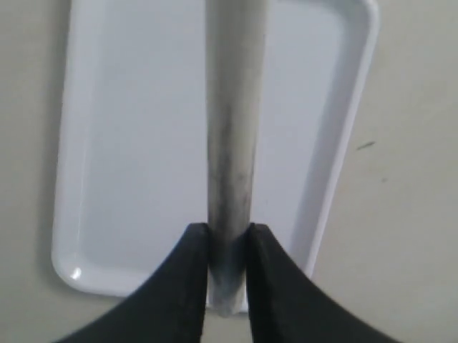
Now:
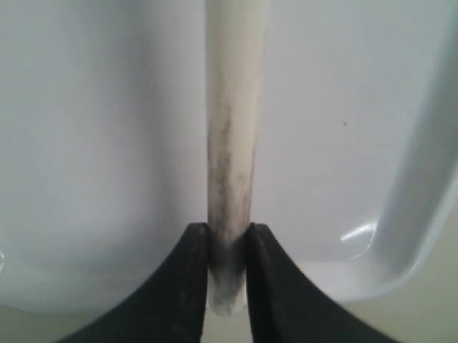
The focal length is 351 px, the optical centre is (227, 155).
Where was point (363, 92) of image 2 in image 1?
[277, 188]
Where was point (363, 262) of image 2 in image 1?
hidden
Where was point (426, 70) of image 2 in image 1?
[303, 183]
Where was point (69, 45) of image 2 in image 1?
[154, 147]
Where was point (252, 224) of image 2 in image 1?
on the gripper
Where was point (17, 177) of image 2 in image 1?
[104, 203]
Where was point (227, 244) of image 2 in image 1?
moved
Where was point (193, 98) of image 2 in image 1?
[201, 178]
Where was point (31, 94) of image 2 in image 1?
[129, 164]
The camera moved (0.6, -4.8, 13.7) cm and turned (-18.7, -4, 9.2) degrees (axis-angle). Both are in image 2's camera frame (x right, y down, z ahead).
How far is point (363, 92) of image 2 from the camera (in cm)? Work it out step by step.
Match in image 1: (277, 188)
Lens distortion: small
With the camera's turn undone = (277, 188) rotated by (18.7, 4, -9.2) degrees = (299, 61)
Parallax in x = 299 − 363 = -64 px
Pixels from centre = 299 − 227 = 72 px
Depth = (focal length × move right − pixels from centre × move ahead) ÷ parallax = (351 × 0.6 − 72 × 13.7) ÷ (-64) = (210.6 − 986.4) ÷ (-64) = -775.8 ÷ (-64) = 12.1 cm
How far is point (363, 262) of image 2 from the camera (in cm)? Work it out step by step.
Match in image 1: hidden, so can't triangulate
Depth ≈ 16.8 cm
